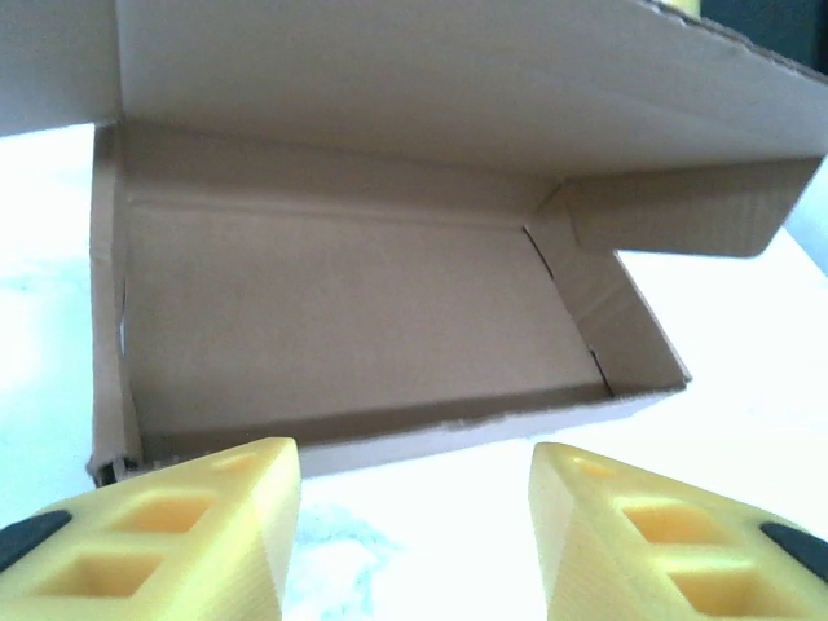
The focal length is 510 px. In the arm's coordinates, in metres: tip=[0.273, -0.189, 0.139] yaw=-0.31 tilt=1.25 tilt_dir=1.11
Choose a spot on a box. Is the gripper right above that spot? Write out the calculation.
Box: at (366, 206)
Where the gripper would land: (278, 594)
Offset right in the picture ≈ 0.012 m
Offset up in the picture ≈ 0.210 m
Picture right, in the arm's axes = (cos(yaw), sin(yaw)) = (cos(-0.31), sin(-0.31)) = (0.952, -0.305)
Picture up, in the arm's axes = (-sin(yaw), cos(yaw)) = (0.305, 0.952)
Move = offset right × picture right + offset up × picture up = 0.012 × (0.952, -0.305) + 0.210 × (0.305, 0.952) = (0.075, 0.196) m
New position = tip + move = (0.273, -0.189) + (0.075, 0.196) = (0.348, 0.007) m
Length of the move = √(0.075² + 0.196²) = 0.210 m
Lined up (within 0.02 m)? 0.210 ≥ 0.02, so no
